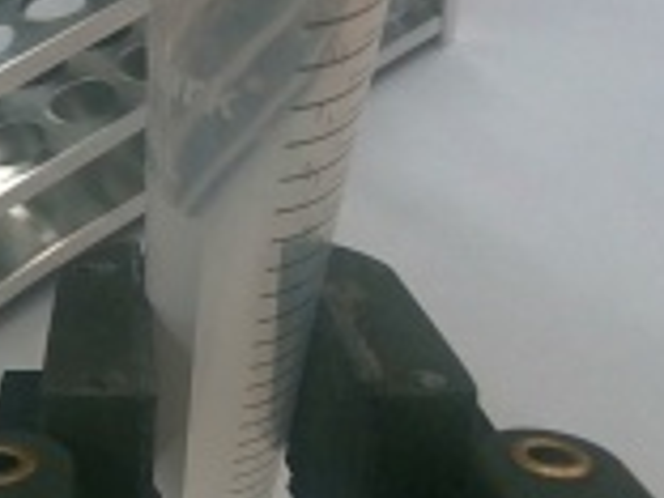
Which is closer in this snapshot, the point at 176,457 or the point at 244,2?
the point at 244,2

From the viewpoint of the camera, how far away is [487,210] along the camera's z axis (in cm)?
26.9

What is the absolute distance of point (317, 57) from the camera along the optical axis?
0.064 metres

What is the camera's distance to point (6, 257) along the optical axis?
0.232 m

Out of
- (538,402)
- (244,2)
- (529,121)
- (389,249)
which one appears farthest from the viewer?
(529,121)

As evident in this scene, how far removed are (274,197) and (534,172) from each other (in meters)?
0.218

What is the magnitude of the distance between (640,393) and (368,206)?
8.8 centimetres

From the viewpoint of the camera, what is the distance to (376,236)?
0.864ft

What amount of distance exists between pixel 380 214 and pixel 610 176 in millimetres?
63

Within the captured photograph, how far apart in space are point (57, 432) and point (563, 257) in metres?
0.200

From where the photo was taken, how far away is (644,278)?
25.0cm

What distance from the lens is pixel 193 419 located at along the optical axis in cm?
9.0

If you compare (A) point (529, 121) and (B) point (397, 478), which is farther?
(A) point (529, 121)

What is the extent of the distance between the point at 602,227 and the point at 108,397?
0.211 metres

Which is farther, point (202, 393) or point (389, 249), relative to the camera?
point (389, 249)

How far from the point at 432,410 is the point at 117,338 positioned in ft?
0.090

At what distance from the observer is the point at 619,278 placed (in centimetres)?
25.0

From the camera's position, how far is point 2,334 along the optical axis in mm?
241

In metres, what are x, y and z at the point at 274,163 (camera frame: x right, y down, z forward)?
(-0.004, -0.006, 0.069)

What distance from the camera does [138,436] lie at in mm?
74

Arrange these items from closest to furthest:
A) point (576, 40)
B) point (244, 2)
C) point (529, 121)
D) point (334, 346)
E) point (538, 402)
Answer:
point (244, 2)
point (334, 346)
point (538, 402)
point (529, 121)
point (576, 40)

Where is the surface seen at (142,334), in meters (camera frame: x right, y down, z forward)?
(-0.017, 0.008, 0.081)

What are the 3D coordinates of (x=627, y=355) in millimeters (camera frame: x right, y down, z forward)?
(68, 26, 232)
